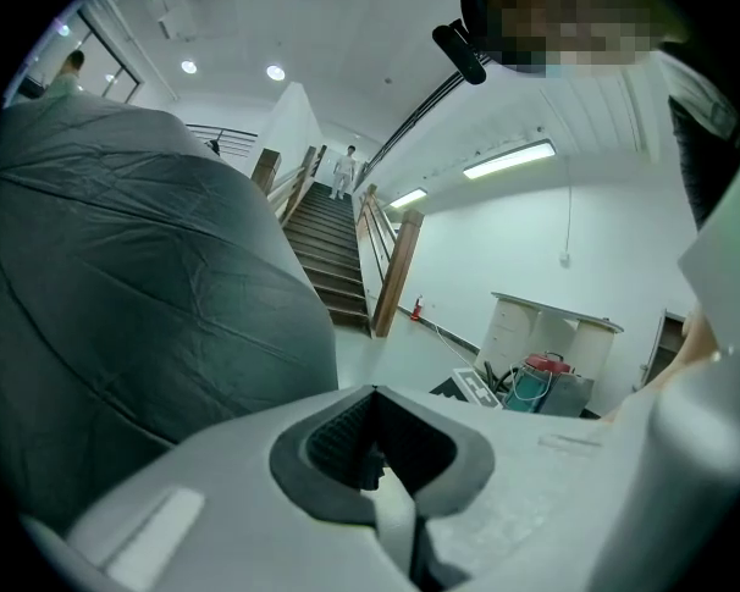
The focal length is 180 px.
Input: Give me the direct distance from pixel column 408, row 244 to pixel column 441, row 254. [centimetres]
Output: Around 161 centimeters.
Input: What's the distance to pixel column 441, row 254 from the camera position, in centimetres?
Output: Approximately 304 centimeters.
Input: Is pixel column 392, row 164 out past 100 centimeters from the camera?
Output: Yes.
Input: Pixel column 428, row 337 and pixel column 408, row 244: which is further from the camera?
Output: Farther: pixel column 428, row 337
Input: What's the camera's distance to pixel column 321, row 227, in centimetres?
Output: 287 centimeters, roughly.
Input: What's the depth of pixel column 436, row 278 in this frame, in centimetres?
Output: I'd say 303 centimeters.
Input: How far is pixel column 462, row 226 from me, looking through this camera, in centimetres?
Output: It's 270 centimeters away.
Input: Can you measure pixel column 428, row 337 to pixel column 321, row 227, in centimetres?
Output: Somewhere around 233 centimeters.
